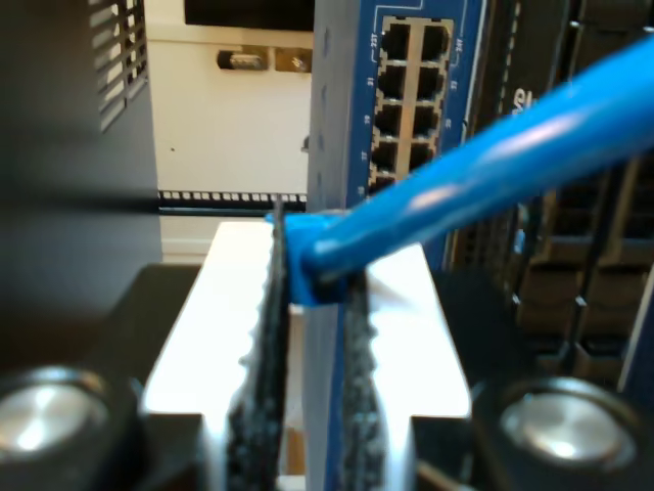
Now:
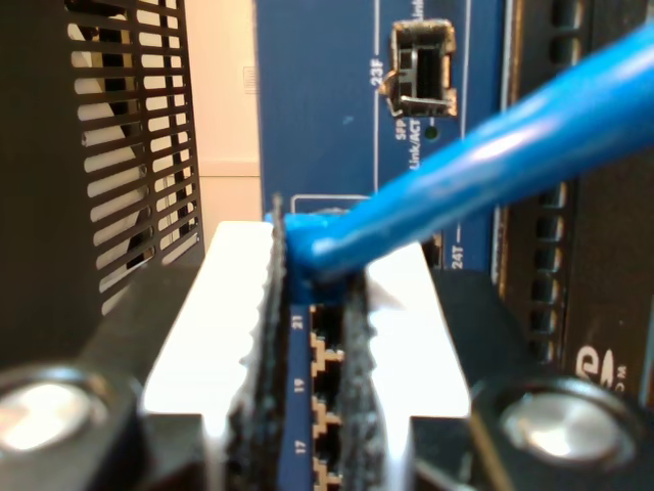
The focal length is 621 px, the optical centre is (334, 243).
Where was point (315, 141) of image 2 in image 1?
out of view
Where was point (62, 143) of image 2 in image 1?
out of view
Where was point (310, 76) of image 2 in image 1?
out of view
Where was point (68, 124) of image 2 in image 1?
out of view
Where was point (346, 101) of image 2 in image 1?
out of view
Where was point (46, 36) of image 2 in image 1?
out of view
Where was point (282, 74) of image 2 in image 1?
out of view
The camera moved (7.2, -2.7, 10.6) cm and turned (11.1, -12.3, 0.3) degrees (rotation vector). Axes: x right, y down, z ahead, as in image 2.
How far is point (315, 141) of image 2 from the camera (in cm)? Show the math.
In image 1: out of view, so can't triangulate
Depth ≈ 11.9 cm
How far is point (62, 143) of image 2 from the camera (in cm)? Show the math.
In image 1: out of view, so can't triangulate
Depth ≈ 33.5 cm
